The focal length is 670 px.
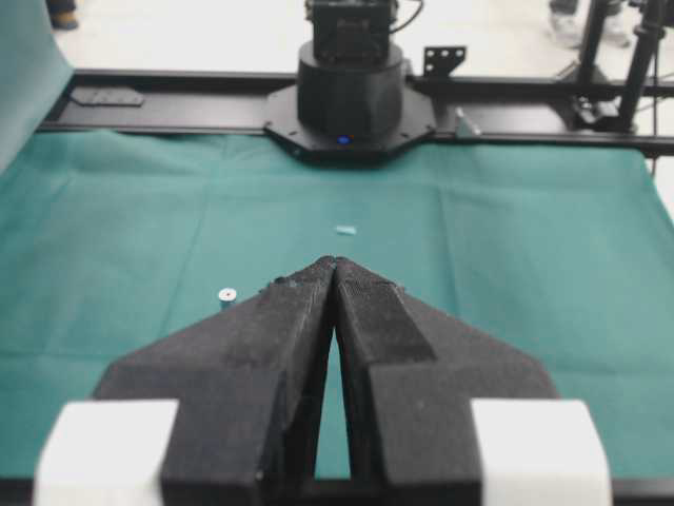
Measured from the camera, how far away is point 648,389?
433mm

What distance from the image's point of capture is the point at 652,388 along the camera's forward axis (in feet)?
1.423

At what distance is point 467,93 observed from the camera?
31.80 inches

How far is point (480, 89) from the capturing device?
80.6 cm

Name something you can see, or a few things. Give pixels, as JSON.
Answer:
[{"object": "shaft", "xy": [226, 298]}]
